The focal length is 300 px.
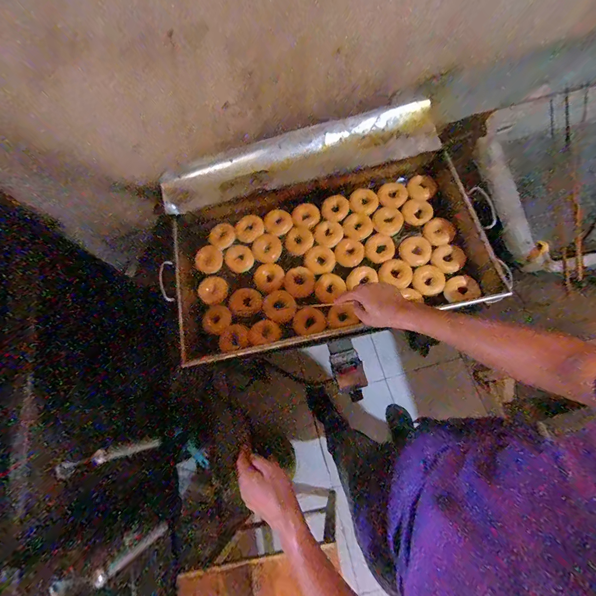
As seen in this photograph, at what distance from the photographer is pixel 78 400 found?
2.034ft

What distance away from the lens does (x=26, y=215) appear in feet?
2.259

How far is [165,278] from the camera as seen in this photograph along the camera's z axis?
0.847 meters

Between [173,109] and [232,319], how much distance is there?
59.0cm

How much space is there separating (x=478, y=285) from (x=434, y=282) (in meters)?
0.109

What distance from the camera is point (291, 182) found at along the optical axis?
0.950 meters

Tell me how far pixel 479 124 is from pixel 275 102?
1.837ft

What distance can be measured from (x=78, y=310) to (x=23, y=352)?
139 mm

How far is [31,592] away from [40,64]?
98.3 cm

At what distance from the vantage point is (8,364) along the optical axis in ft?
1.859

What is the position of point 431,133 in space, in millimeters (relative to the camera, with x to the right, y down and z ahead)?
(393, -483, 869)

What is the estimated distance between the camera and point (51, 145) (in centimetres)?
71.5

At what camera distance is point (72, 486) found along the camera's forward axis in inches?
21.38

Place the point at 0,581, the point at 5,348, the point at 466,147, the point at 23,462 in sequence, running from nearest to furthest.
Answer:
1. the point at 0,581
2. the point at 23,462
3. the point at 5,348
4. the point at 466,147

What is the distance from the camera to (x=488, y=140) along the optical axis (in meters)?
0.822

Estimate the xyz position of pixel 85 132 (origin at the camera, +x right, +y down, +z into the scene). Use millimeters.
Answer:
(-534, -415, 746)

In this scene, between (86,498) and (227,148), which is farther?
(227,148)

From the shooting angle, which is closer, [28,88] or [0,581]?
[0,581]

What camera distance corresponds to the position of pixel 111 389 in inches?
26.59

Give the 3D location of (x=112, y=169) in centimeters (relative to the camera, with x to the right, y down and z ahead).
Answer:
(-50.5, -35.1, 80.6)

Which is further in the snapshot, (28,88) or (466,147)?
(466,147)

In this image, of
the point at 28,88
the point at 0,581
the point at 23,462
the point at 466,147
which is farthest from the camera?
the point at 466,147

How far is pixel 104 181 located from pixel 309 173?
0.582 m
